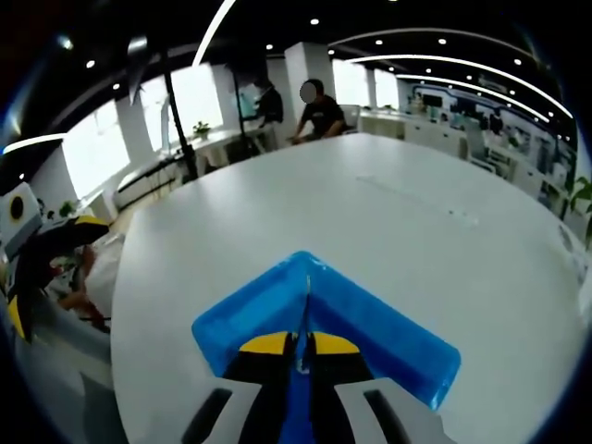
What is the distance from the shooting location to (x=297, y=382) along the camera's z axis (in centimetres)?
13.0

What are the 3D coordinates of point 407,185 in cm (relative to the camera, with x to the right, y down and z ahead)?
(25.4, -11.9, 39.4)

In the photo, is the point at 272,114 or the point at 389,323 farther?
the point at 272,114

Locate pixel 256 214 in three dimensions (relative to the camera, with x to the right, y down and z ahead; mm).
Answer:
(-78, -42, 360)

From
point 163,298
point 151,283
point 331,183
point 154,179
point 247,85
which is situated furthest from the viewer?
point 154,179

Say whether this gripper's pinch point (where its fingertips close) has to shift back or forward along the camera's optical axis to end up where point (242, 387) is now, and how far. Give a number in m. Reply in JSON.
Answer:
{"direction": "back", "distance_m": 0.077}

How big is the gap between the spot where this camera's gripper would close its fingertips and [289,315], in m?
0.062

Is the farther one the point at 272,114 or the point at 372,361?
the point at 272,114

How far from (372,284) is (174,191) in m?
0.666

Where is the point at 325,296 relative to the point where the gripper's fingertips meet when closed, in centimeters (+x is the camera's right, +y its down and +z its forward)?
(2.1, -0.5, 5.3)

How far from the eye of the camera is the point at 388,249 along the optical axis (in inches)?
9.72

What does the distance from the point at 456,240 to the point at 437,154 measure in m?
0.612

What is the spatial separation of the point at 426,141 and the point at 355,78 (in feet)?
11.078

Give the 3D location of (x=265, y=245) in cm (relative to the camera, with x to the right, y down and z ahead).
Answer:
(-4.9, 1.3, 28.3)

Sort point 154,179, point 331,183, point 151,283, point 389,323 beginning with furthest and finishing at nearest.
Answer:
point 154,179 > point 331,183 > point 151,283 > point 389,323

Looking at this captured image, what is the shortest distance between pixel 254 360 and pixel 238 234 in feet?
0.869

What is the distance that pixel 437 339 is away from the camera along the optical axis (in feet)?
0.311

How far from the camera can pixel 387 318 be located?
0.126 meters

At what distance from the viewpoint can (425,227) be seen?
27.3 centimetres

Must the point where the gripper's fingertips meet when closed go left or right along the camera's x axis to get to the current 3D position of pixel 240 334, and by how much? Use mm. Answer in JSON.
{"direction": "left", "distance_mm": 59}

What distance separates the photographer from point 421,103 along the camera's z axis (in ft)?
10.546

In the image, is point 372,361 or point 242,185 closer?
point 372,361

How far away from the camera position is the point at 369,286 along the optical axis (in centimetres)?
20.5

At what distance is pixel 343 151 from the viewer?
2.179 feet

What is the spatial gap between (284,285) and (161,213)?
0.470 m

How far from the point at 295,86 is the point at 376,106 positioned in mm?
2649

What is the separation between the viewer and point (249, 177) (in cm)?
54.0
